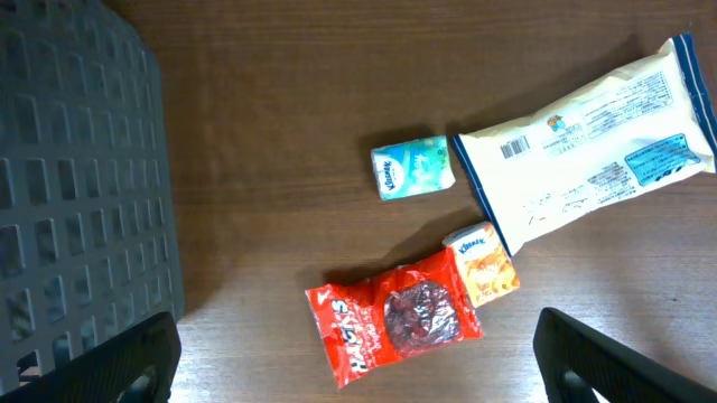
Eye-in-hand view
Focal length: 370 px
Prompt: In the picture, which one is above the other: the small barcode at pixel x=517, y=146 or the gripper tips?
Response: the small barcode at pixel x=517, y=146

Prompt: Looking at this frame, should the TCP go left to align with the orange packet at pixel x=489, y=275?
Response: no

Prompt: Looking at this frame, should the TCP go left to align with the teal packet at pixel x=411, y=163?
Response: no

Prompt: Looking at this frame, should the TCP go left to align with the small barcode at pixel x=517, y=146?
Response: no

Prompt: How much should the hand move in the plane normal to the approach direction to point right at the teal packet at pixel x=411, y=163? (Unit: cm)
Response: right by 5.0 centimetres, down by 5.0 centimetres

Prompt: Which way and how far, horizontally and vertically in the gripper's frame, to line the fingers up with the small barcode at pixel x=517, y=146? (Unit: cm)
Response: right by 15.2 centimetres, down by 3.4 centimetres

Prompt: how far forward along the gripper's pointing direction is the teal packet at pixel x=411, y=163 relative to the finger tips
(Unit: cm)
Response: 26.1 centimetres

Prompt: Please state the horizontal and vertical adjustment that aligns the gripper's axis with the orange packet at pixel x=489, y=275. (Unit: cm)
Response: right by 13.1 centimetres, down by 15.7 centimetres

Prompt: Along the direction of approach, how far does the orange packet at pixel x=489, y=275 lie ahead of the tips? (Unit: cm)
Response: 22.7 centimetres

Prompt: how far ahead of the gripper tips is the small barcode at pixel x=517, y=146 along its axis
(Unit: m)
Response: 0.270 metres

